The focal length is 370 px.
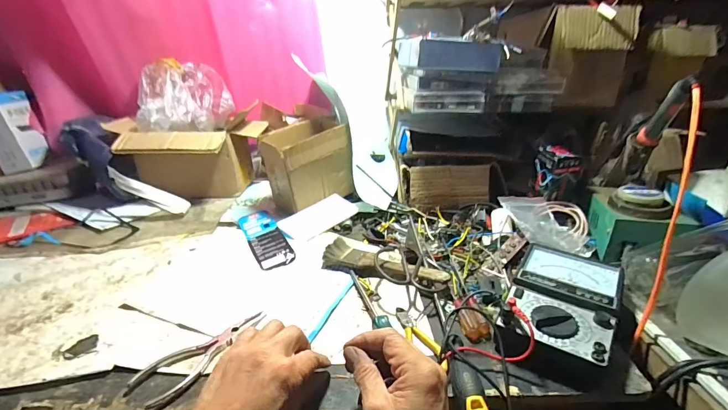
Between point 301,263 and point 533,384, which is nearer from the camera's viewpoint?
point 533,384

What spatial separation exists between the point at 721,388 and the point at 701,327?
0.200 feet

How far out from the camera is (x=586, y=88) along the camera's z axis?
0.65m

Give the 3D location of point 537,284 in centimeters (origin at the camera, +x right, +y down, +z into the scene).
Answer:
(20.9, 9.6, 44.8)

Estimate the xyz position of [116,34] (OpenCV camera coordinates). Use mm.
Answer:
(-487, -336, 731)

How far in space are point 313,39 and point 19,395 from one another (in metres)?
0.79

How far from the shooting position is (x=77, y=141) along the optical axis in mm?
739

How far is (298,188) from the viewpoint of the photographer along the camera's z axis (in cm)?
66.7

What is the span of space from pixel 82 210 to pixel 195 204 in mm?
224

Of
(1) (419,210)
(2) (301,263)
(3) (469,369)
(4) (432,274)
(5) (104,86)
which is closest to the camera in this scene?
(3) (469,369)

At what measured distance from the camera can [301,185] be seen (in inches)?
26.33

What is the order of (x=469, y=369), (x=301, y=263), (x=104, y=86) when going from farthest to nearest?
(x=104, y=86), (x=301, y=263), (x=469, y=369)

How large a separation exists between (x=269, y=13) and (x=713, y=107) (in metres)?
0.92

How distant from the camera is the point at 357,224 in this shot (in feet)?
2.29

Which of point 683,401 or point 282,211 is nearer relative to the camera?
point 683,401

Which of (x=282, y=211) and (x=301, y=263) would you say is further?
(x=282, y=211)

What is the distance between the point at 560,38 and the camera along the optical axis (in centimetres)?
59.4

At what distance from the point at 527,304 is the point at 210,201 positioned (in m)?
0.62

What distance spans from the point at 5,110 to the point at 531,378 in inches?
40.76

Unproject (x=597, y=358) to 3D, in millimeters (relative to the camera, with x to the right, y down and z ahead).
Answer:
(226, 148, 359)

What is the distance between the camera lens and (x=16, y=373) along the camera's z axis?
1.355 feet

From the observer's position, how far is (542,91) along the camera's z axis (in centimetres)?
59.5

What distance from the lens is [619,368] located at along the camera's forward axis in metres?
0.39
